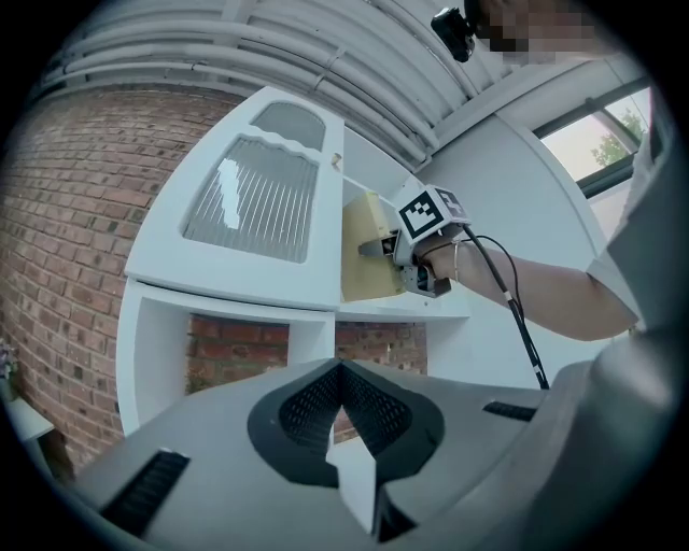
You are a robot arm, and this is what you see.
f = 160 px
(1) Can you tell how far the spot at <321, 277> is from the camera? Reply in plain English.
Solution: Close to 246mm.
(2) depth from camera for the book @ <360, 276>
Reply in plain English.
Solution: Depth: 340mm.
(3) Where along the depth axis is the spot at <356, 384>, counting from the camera? Reply in plain English.
Solution: That's 85mm.
(4) What's the depth to the spot at <445, 152>? Reply in plain English.
Solution: It's about 1136mm away.
(5) What is the distance between the camera and the spot at <235, 371>? Reply in plain English.
Solution: Somewhere near 375mm.
(6) Please tell me the depth of the spot at <328, 316> as seen from the camera. Reply in plain English.
Solution: 250mm.
(7) Which one's further back, the spot at <403, 152> or the spot at <419, 237>? Reply in plain English.
Solution: The spot at <403, 152> is the farther one.
